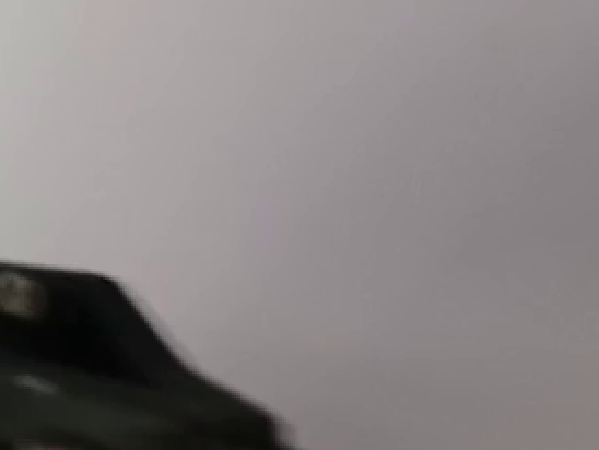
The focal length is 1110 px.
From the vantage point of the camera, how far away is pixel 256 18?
0.65m

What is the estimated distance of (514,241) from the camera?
0.67 meters

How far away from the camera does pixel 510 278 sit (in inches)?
26.66

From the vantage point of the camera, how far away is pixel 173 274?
674 millimetres

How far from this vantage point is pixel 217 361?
0.68m

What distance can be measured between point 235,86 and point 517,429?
27.6cm

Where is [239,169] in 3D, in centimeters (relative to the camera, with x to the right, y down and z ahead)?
(-3.6, -3.3, 66.6)

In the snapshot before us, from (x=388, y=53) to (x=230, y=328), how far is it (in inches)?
7.55

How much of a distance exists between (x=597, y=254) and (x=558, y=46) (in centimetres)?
13.0

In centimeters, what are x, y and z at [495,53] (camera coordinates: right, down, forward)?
(11.7, -10.3, 65.9)

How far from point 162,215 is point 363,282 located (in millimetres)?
128

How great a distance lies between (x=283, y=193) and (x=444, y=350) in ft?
0.46

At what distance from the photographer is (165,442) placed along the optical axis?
116mm

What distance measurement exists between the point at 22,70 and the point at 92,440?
56.8 centimetres

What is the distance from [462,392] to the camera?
686mm

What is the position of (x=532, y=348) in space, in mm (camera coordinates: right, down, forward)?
(145, 77, 683)

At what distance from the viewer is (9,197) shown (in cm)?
66.8

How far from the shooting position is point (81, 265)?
673 millimetres
